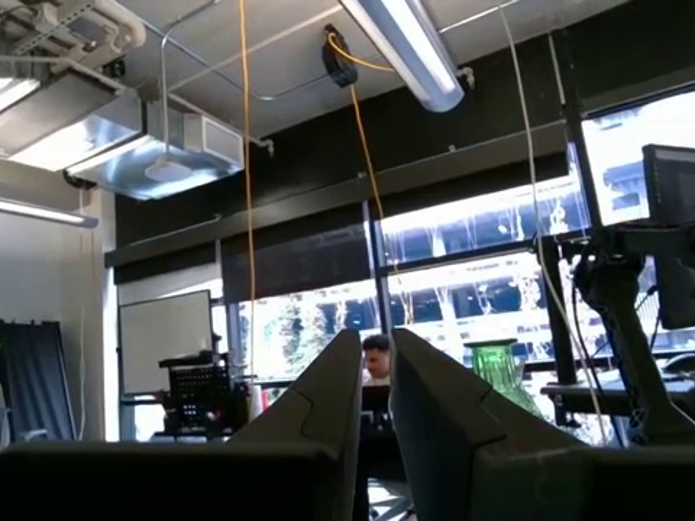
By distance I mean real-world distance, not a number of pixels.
measured distance pixel <31, 172> to pixel <288, 217>: 215 cm
camera-to-pixel <461, 278> distance: 329 cm
pixel <288, 217> or pixel <685, 91> farther away: pixel <288, 217>
real distance pixel <685, 91> to pixel <106, 123>: 342 cm
